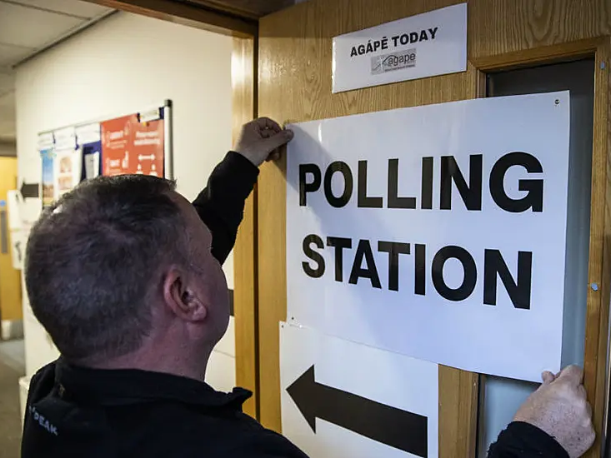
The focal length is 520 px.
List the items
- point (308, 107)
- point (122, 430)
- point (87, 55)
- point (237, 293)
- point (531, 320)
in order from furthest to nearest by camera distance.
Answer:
1. point (87, 55)
2. point (237, 293)
3. point (308, 107)
4. point (531, 320)
5. point (122, 430)

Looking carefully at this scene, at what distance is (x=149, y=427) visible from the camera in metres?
0.72

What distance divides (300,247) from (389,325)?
0.30 m

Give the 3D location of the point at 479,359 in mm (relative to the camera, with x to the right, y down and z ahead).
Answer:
(321, 241, 930)

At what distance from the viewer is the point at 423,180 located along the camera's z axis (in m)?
1.00

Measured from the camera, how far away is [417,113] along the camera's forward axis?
1.00 meters

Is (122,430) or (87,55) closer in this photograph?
(122,430)

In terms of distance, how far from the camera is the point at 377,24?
1.06 meters

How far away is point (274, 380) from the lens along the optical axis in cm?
134

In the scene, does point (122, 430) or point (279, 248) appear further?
point (279, 248)

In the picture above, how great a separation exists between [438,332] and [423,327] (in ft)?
0.12

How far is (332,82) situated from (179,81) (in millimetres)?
1026

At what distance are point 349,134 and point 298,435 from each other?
0.75 meters

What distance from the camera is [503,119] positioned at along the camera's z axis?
88 cm

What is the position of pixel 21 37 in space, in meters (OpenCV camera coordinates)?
(-1.45, -0.98, 2.75)

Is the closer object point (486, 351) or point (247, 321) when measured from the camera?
point (486, 351)

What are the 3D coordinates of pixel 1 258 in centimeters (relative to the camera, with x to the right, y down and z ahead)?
(-359, 35, 639)

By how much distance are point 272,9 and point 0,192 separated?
5.91m

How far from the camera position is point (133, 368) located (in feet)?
2.56

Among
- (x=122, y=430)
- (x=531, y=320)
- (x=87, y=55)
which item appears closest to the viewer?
(x=122, y=430)

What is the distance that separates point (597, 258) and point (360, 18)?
675 millimetres

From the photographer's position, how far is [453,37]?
933 millimetres

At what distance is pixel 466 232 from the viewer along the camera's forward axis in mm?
942
